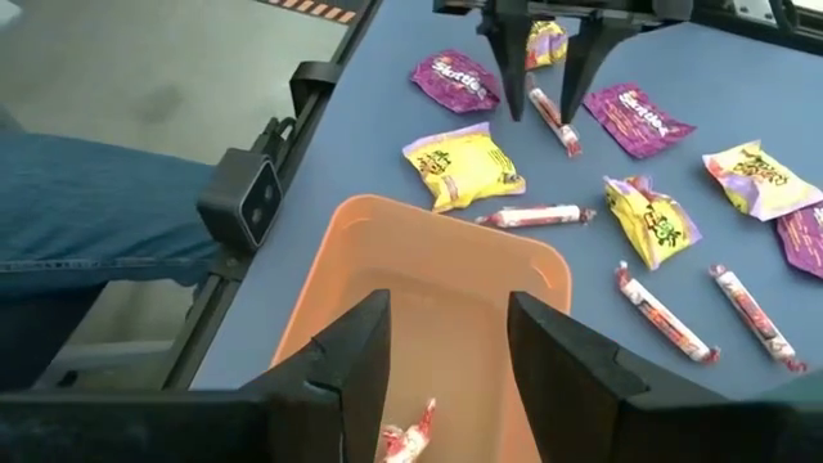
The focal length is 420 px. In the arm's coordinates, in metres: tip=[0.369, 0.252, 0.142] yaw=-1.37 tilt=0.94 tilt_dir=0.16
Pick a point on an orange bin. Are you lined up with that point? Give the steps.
Orange bin: pixel (360, 278)
Where the gripper would land if lowered straight down: (418, 408)
Error right in the picture: about -0.037 m
Error up in the picture: about 0.076 m
Picture right, in the arm's axes = (cos(yaw), sin(yaw)) = (cos(-1.37), sin(-1.37)) = (0.199, -0.980)
Picture up, in the arm's axes = (-sin(yaw), cos(yaw)) = (0.980, 0.199)
Move = error right * picture right + error up * picture up = -0.037 * (0.199, -0.980) + 0.076 * (0.980, 0.199) = (0.067, 0.051) m
New position = tip + move = (0.369, 0.252) + (0.067, 0.051) = (0.436, 0.303) m
Length of the move = sqrt(0.067^2 + 0.051^2) = 0.084 m
Lined up (within 0.02 m)? 0.084 >= 0.02, so no
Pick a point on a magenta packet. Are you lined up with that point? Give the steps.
Magenta packet: pixel (455, 79)
Where the gripper would land if lowered straight down: (418, 408)
Error right in the picture: about 0.032 m
Error up in the picture: about 0.275 m
Picture right, in the arm's axes = (cos(yaw), sin(yaw)) = (cos(-1.37), sin(-1.37)) = (0.199, -0.980)
Picture up, in the arm's axes = (-sin(yaw), cos(yaw)) = (0.980, 0.199)
Move = error right * picture right + error up * picture up = 0.032 * (0.199, -0.980) + 0.275 * (0.980, 0.199) = (0.276, 0.023) m
New position = tip + move = (0.369, 0.252) + (0.276, 0.023) = (0.645, 0.275) m
Length of the move = sqrt(0.276^2 + 0.023^2) = 0.277 m
Lined up (within 0.02 m)? 0.277 >= 0.02, so no
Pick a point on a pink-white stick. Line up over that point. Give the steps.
Pink-white stick: pixel (554, 118)
Where the gripper would land if lowered straight down: (418, 408)
Error right in the picture: about 0.117 m
Error up in the picture: about 0.235 m
Picture right, in the arm's axes = (cos(yaw), sin(yaw)) = (cos(-1.37), sin(-1.37)) = (0.199, -0.980)
Picture up, in the arm's axes = (-sin(yaw), cos(yaw)) = (0.980, 0.199)
Move = error right * picture right + error up * picture up = 0.117 * (0.199, -0.980) + 0.235 * (0.980, 0.199) = (0.254, -0.068) m
New position = tip + move = (0.369, 0.252) + (0.254, -0.068) = (0.623, 0.184) m
Length of the move = sqrt(0.254^2 + (-0.068)^2) = 0.263 m
Lined up before the move (within 0.02 m)? 0.263 >= 0.02, so no
